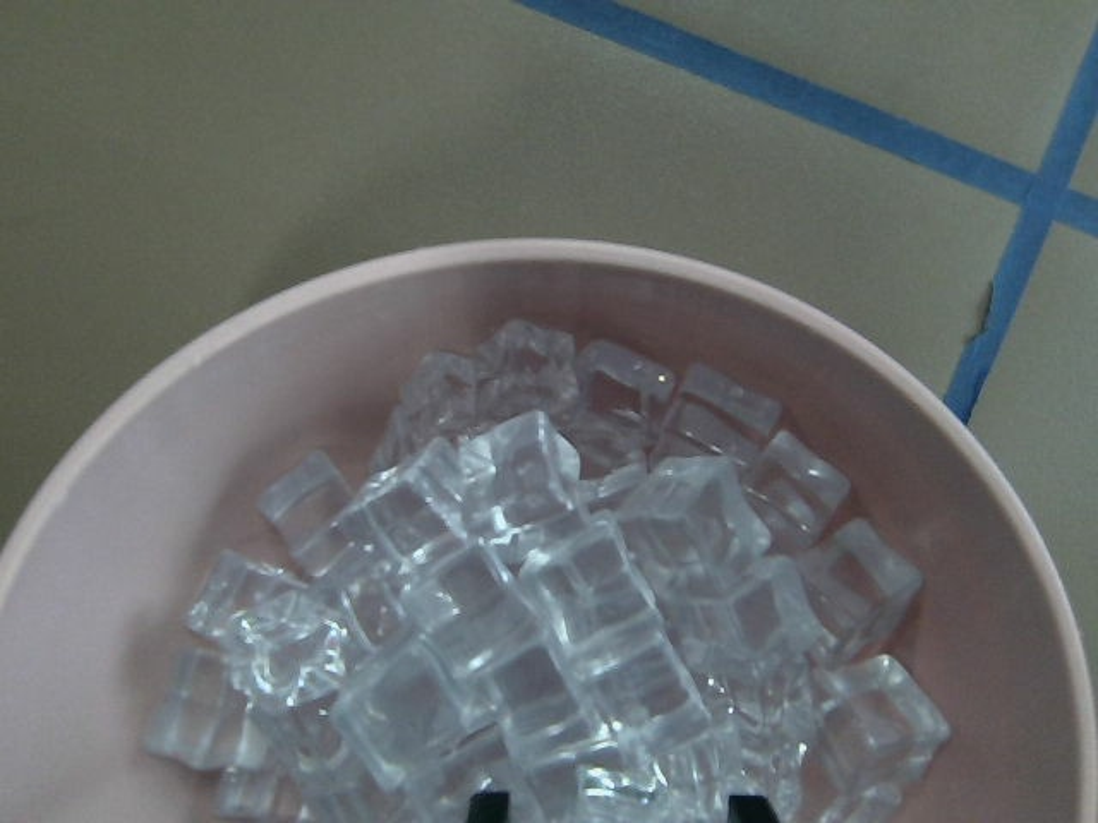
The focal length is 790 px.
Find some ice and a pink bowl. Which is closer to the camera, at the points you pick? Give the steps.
Ice: at (860, 583), depth ≈ 17.5 cm
Pink bowl: at (112, 547), depth ≈ 15.3 cm
Comparison: 15.3 < 17.5
Closer to the camera: pink bowl
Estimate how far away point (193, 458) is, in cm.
15.9
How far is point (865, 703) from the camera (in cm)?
17.9
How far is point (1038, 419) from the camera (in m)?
0.236
